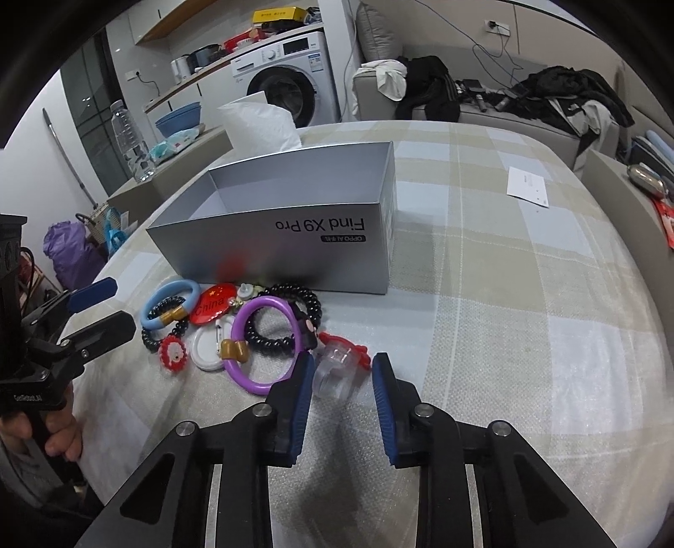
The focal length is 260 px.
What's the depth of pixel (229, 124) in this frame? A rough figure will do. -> approximately 36 centimetres
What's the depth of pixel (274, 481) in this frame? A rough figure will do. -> approximately 9 centimetres
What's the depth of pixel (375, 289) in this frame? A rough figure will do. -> approximately 15 centimetres
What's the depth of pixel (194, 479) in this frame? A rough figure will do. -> approximately 4 centimetres
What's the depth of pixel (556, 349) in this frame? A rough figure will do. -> approximately 11 centimetres
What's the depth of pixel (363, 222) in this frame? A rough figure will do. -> approximately 12 centimetres
